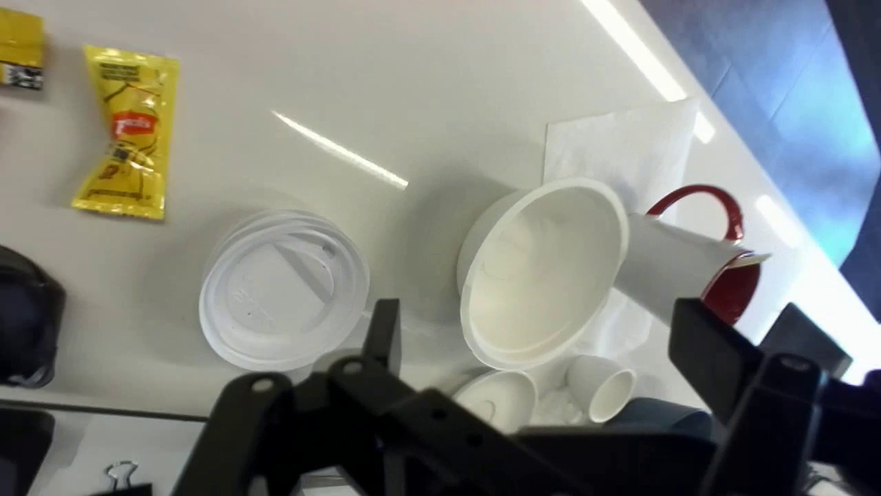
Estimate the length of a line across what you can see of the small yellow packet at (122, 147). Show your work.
Real size ≈ 7.5 cm
Endpoints: (116, 214), (132, 52)
Size in pixels = √((132 − 116)² + (214 − 52)²) = 163 px
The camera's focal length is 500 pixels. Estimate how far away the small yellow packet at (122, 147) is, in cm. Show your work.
Distance from the camera = focal length × real size ÷ size in pixels = 500 × 7.5 ÷ 163 = 23.0 cm
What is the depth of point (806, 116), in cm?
161.2
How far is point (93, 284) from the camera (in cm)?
25.9
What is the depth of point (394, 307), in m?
0.145
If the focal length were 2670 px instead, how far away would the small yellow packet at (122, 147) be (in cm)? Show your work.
Distance from the camera = focal length × real size ÷ size in pixels = 2670 × 7.5 ÷ 163 = 122.9 cm
